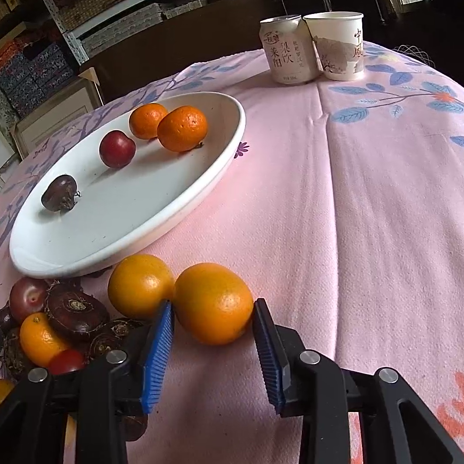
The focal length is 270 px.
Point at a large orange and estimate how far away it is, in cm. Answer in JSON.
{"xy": [213, 302], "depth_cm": 10.6}
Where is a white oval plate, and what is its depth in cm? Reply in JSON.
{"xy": [126, 208], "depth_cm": 21.9}
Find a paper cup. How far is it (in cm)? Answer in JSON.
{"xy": [337, 32], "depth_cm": 20.6}
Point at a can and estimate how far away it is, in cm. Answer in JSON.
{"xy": [286, 38], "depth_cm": 24.2}
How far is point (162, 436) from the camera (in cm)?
10.1
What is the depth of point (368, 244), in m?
0.126
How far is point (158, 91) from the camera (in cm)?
43.1
